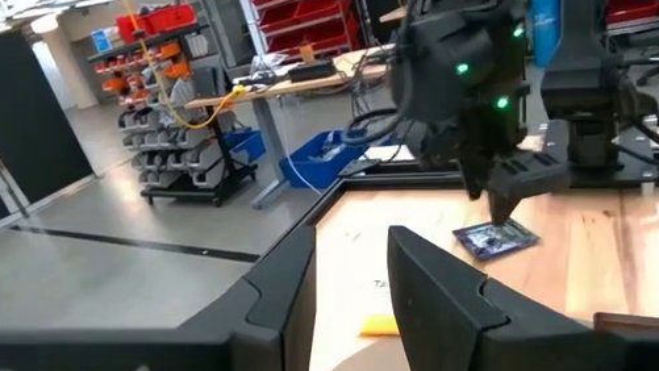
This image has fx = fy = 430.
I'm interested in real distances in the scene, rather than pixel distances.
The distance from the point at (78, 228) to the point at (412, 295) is 397.9 cm.
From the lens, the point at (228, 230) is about 267.4 cm away.
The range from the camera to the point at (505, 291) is 7.1 cm.
